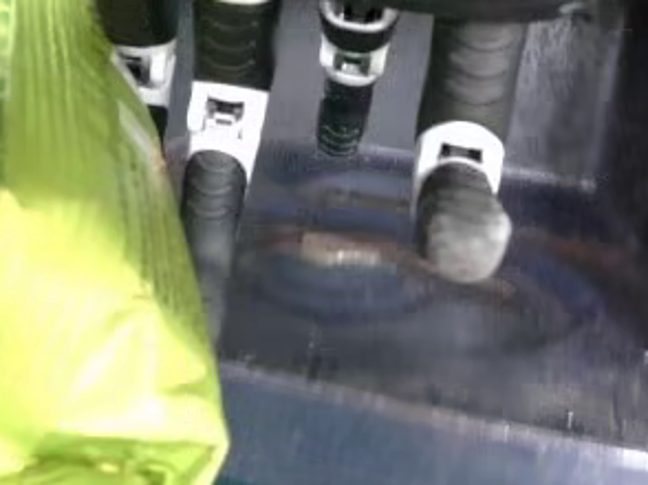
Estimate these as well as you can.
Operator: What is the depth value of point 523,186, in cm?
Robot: 46.1
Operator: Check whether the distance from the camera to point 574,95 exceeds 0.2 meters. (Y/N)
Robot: Y
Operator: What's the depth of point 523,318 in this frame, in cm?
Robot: 29.4
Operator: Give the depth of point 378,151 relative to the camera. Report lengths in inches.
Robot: 19.1
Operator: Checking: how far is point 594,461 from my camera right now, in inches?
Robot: 7.8
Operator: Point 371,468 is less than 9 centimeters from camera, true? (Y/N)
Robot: N
